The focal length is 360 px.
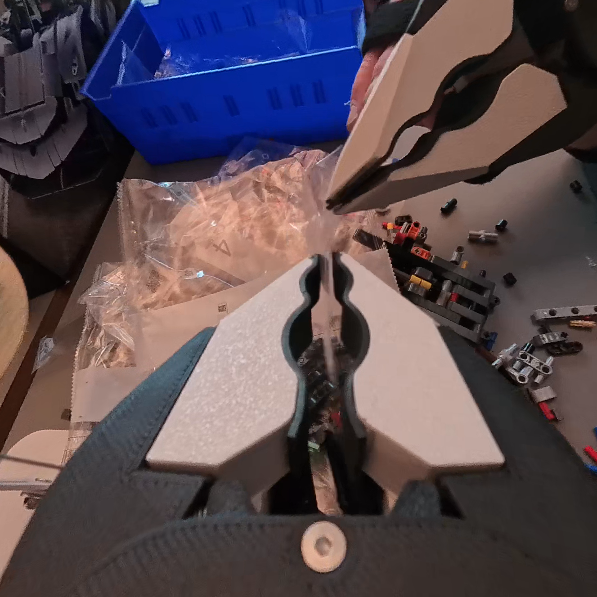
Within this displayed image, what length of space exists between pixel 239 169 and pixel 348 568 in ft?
1.265

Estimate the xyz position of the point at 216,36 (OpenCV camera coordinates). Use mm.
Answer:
(-108, -358, 501)

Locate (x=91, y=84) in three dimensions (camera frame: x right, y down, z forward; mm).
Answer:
(-210, -221, 389)

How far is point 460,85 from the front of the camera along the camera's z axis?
0.153 metres

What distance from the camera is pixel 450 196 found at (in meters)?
0.344

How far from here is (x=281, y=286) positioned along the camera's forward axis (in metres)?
0.112

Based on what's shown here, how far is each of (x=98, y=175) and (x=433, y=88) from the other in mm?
415

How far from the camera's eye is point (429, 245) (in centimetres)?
32.2

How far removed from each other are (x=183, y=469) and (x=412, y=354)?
0.053 metres

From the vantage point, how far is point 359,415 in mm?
71

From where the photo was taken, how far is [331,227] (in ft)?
1.106

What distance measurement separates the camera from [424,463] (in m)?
0.062

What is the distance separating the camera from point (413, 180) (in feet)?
0.445

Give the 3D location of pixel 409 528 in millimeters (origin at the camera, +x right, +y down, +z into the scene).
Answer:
(16, 32, 50)

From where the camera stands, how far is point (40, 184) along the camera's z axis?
1.194ft
